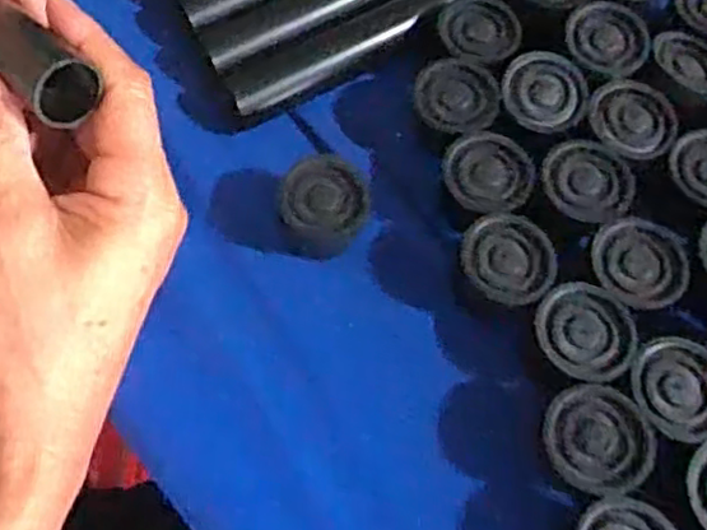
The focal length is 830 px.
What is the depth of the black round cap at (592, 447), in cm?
27.9
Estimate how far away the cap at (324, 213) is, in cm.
33.6
